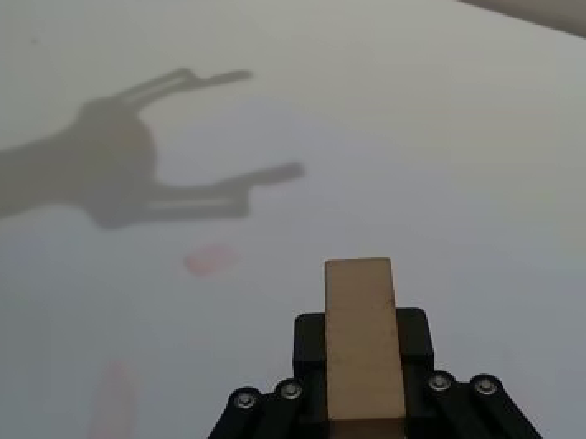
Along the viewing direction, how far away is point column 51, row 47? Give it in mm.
376
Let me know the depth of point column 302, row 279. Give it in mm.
244
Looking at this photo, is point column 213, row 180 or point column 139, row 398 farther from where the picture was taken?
point column 213, row 180
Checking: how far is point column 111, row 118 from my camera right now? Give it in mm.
322
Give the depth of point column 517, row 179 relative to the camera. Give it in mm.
269
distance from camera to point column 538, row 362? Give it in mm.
213
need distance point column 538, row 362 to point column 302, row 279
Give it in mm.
87
